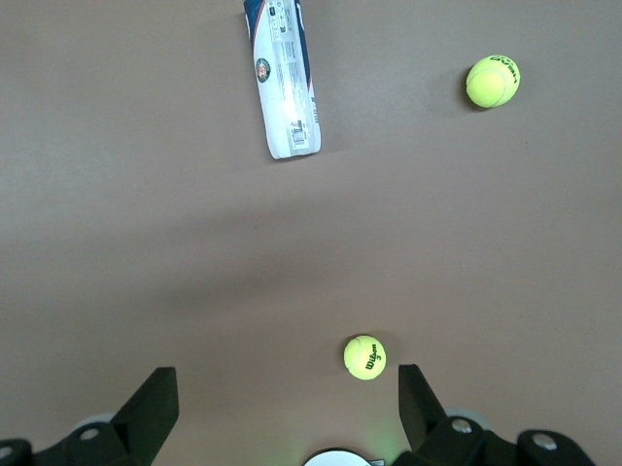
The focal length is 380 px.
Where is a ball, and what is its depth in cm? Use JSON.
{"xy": [493, 80], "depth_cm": 49.0}
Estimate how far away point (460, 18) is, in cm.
52.2
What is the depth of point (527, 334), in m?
0.633
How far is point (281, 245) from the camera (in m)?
0.605
